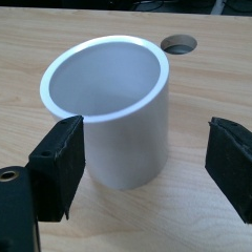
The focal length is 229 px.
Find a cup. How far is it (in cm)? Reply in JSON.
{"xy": [116, 121], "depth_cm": 13.0}
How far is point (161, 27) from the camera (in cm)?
35.1
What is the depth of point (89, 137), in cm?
14.1
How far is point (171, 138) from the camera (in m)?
0.222
